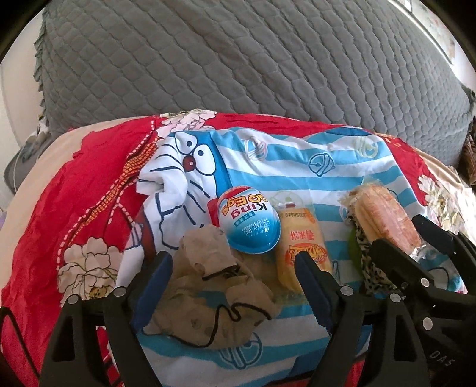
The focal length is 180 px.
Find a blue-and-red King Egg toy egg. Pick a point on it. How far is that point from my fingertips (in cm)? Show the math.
Where the fingertips would meet: at (234, 251), depth ≈ 13.1 cm
Blue-and-red King Egg toy egg: at (248, 222), depth ≈ 12.6 cm
Ahead = object depth - fingertip depth = 12.6 - 13.1 = -0.5 cm
Right of the fingertips ≈ 1.0 cm
Down from the fingertips ≈ -2.2 cm
Straight-line distance = sqrt(ahead^2 + right^2 + down^2) = sqrt((-0.5)^2 + 1.0^2 + (-2.2)^2) = 2.5 cm
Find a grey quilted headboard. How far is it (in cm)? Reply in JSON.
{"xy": [253, 65], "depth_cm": 31.5}
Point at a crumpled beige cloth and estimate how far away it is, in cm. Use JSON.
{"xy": [220, 286], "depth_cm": 10.3}
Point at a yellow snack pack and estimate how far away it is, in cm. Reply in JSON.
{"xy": [302, 244], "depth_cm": 13.3}
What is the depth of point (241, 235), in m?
0.125
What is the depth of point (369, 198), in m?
0.122
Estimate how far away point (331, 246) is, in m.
0.159
